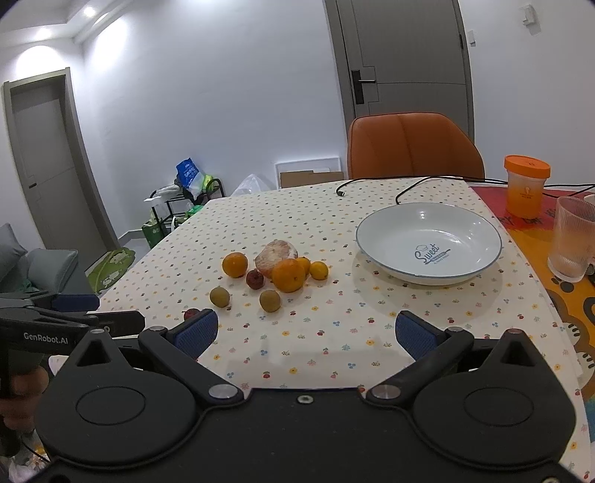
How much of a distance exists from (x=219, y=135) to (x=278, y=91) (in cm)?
54.5

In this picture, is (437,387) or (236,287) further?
(236,287)

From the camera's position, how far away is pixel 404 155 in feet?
2.612

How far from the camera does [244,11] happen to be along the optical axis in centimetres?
135.3

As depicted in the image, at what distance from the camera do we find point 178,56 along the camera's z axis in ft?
5.171

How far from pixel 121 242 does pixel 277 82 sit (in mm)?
2232

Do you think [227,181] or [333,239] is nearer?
[333,239]

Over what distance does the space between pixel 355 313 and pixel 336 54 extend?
1.724m

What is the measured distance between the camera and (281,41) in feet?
4.768

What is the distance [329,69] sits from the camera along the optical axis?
151.6 cm

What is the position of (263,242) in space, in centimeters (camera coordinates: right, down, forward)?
(-7.4, -0.8, 48.6)

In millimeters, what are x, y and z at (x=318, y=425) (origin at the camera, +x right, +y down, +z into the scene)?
(3, 35, 47)

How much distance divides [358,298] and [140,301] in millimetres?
334

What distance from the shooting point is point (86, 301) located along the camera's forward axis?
0.738 feet

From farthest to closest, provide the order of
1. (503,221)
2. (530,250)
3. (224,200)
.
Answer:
(224,200), (503,221), (530,250)

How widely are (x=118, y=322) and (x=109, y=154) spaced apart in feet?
9.229

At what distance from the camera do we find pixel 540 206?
15.75 inches

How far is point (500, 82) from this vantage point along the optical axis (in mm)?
970

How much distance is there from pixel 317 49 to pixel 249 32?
48.7 centimetres

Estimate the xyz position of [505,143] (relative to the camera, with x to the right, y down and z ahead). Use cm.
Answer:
(103.4, -54.0, 109.8)

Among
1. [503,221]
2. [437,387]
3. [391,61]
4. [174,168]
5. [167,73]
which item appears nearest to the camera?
[437,387]

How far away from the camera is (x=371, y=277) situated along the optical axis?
354 millimetres

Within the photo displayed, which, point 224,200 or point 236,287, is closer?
point 236,287
